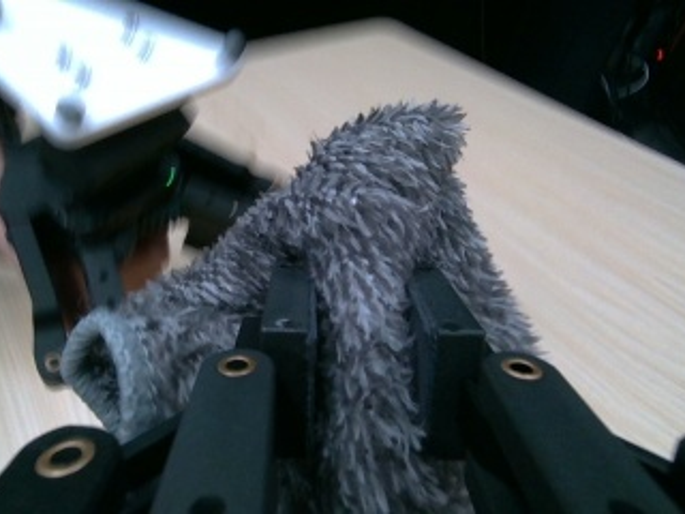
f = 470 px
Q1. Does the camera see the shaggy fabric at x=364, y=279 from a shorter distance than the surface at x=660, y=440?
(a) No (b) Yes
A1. (b) Yes

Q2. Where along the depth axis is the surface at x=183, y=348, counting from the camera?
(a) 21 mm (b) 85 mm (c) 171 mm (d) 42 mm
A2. (b) 85 mm

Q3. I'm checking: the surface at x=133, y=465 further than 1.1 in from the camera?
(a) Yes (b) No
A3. (a) Yes

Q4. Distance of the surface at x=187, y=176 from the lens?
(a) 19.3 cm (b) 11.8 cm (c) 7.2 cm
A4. (a) 19.3 cm

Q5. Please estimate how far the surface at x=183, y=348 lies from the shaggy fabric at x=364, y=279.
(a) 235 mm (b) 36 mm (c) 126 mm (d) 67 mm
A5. (b) 36 mm

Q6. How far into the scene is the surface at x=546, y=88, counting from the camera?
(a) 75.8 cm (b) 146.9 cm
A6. (b) 146.9 cm

